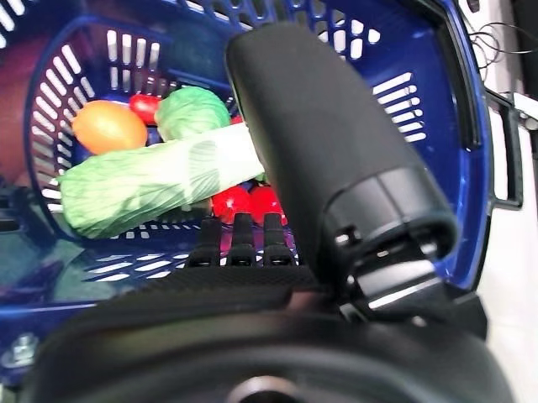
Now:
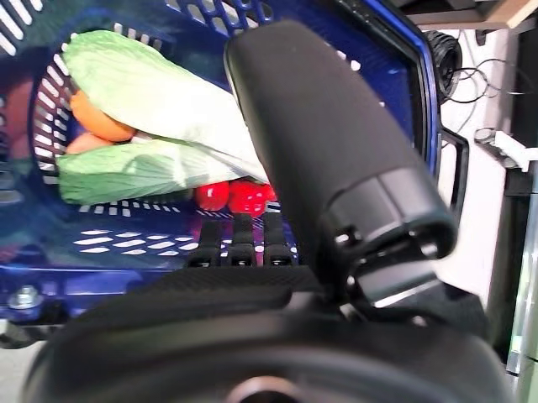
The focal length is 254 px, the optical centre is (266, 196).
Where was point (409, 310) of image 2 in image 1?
on the gripper
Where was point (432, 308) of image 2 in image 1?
on the gripper
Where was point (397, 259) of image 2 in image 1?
on the gripper
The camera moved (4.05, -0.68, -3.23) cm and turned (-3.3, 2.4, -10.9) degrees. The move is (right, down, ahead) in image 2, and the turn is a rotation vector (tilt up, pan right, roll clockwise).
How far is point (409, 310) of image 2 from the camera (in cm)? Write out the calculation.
Match in image 1: it moves with the camera, so can't triangulate
Depth by eye: about 5.4 cm
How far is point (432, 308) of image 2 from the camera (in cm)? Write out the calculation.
Match in image 1: it moves with the camera, so can't triangulate
Depth by eye: about 5.4 cm
